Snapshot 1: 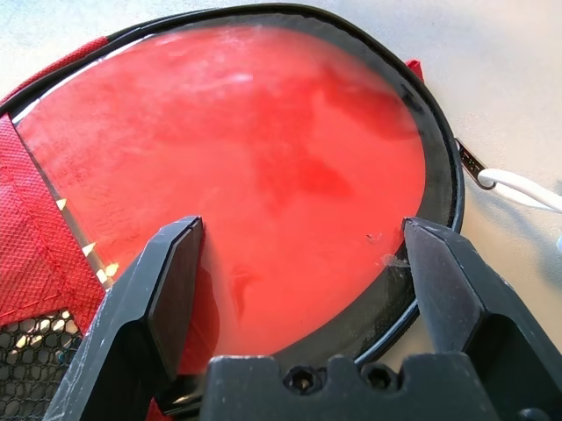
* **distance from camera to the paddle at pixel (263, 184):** 13cm
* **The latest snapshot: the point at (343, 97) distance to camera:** 15cm
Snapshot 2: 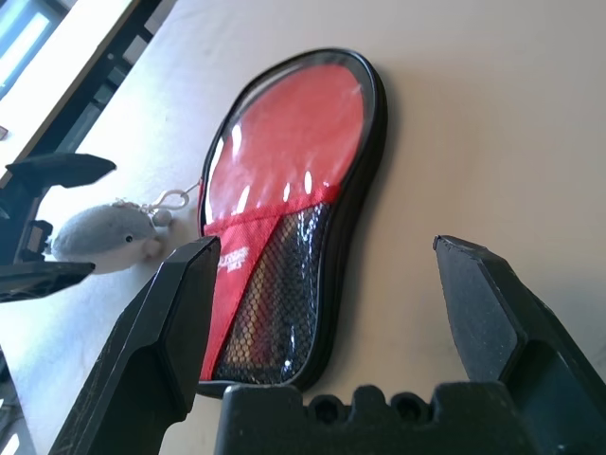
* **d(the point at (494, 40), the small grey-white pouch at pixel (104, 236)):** 33cm
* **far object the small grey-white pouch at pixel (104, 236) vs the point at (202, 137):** the point at (202, 137)
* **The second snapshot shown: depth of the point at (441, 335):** 17cm
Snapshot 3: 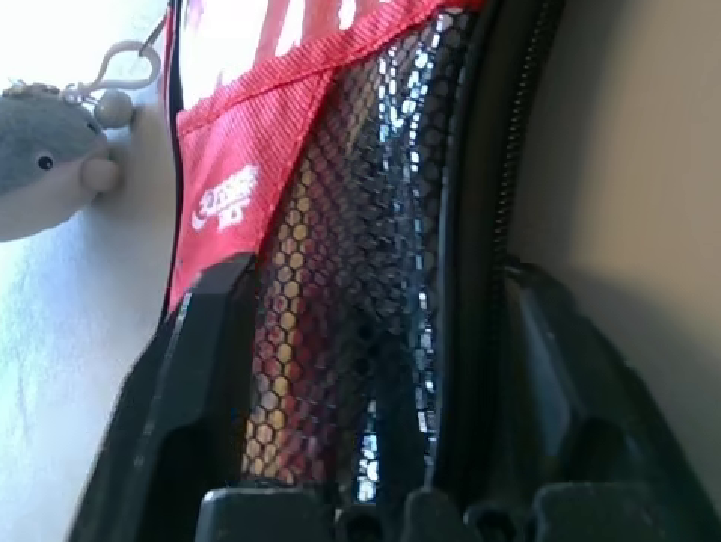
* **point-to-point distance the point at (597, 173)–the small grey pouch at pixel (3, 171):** 23cm
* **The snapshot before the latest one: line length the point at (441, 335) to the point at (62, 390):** 34cm
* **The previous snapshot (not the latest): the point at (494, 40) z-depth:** 24cm
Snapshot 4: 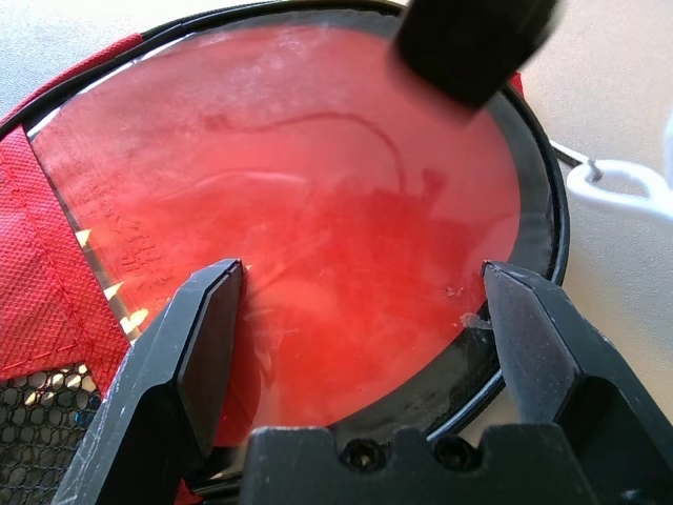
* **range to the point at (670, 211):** 15cm
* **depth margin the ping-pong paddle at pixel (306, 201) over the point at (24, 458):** 4cm
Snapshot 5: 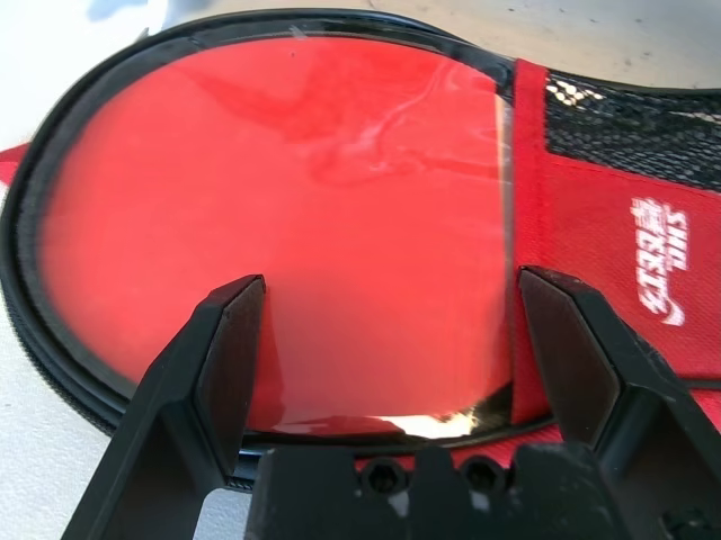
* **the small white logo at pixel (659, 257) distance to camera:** 13cm
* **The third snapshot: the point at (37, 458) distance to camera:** 26cm
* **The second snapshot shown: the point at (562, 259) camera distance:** 16cm
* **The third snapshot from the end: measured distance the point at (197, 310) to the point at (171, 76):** 16cm
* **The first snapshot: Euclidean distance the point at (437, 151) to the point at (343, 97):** 5cm
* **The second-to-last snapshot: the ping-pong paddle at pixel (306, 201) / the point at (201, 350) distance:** 6cm
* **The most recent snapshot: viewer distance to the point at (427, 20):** 21cm
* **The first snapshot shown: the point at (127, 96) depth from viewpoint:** 14cm
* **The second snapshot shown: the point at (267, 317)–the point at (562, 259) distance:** 15cm
